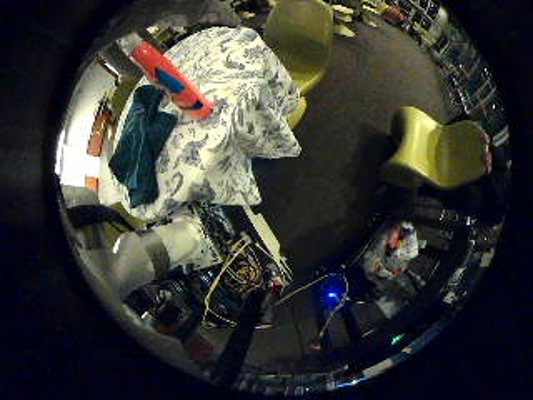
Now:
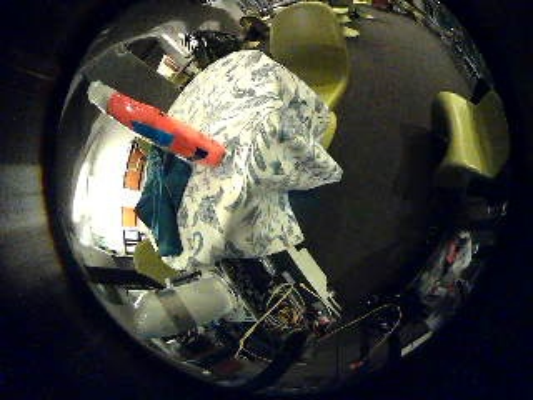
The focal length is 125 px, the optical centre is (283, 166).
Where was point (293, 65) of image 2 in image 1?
[281, 50]
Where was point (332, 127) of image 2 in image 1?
[300, 111]
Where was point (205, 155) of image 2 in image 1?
[200, 107]
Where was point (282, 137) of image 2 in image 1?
[258, 106]
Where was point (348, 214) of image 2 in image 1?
[301, 189]
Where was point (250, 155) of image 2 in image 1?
[234, 113]
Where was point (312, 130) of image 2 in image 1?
[282, 108]
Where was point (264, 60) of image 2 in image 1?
[257, 42]
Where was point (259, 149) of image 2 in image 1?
[241, 109]
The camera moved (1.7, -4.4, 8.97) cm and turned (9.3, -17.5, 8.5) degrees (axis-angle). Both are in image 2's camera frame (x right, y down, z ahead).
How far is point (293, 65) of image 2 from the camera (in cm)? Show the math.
In image 1: (281, 50)
Lens distortion: too large to triangulate
Depth: about 58.4 cm
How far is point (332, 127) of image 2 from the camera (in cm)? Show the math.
In image 1: (300, 111)
Lens distortion: small
Without the rotation = (300, 111) rotated by (-9.3, 17.5, -8.5) degrees = (332, 126)
Parallax in y = 126 - 127 = -1 px, too small to triangulate
Depth: about 91.1 cm
